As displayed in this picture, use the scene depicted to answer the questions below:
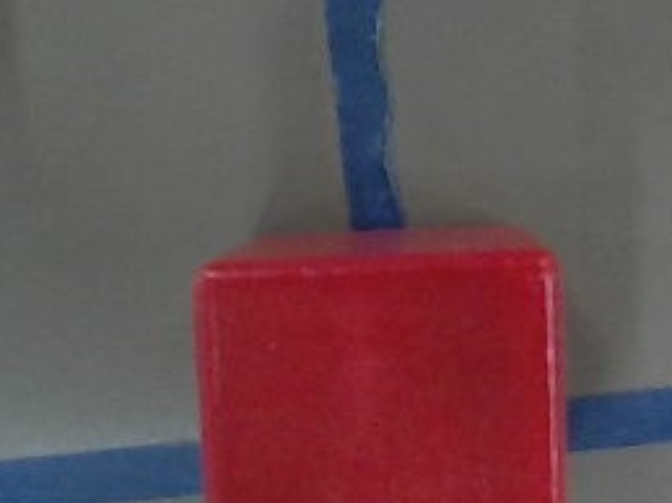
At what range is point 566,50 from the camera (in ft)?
0.664

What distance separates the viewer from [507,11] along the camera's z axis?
0.203 meters

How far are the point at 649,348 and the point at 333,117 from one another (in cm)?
6.7

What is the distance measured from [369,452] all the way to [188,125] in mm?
73

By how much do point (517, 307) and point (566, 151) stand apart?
0.053 meters

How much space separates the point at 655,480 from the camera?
208 mm

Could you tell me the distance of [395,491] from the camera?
162 millimetres

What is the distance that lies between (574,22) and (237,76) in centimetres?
5.7

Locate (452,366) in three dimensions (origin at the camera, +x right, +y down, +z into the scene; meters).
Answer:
(0.016, 0.015, 0.160)

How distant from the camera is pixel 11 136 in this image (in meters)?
0.211

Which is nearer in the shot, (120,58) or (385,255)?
(385,255)

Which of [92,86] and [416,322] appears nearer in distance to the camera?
[416,322]

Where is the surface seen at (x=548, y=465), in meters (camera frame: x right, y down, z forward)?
(0.029, 0.029, 0.160)

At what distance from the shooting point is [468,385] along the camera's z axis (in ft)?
0.525

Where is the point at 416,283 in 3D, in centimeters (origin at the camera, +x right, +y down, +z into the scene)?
(1.1, 0.4, 16.0)

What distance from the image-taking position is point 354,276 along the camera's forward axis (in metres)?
0.160

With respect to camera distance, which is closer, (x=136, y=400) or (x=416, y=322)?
(x=416, y=322)

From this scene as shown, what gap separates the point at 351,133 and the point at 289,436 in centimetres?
6.3

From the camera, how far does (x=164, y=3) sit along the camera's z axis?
207 mm

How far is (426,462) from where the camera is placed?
16.1 cm
